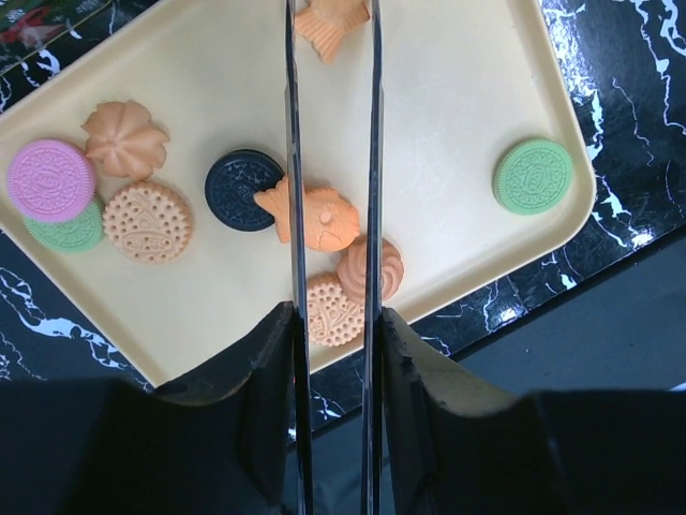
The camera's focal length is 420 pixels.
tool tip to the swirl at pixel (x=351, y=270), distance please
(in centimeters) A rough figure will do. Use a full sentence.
From the end effector fingertips to the swirl at pixel (x=351, y=270) it is 10 cm.

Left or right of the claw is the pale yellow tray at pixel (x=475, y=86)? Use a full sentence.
Compared with the jaws, the pale yellow tray at pixel (x=475, y=86) is off to the right.

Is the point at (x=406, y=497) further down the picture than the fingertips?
Yes.

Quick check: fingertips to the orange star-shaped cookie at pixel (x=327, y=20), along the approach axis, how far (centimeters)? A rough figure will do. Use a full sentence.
Depth-wise, along the approach, the orange star-shaped cookie at pixel (x=327, y=20) lies in front of the fingers by 14 cm.

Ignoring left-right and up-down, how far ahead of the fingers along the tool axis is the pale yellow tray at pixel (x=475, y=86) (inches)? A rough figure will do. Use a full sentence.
Counting only the direction the gripper points, the pale yellow tray at pixel (x=475, y=86) is ahead of the jaw tips by 5 in.

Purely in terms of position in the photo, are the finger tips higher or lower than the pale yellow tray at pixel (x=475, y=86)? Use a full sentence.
The finger tips are lower in the photo.

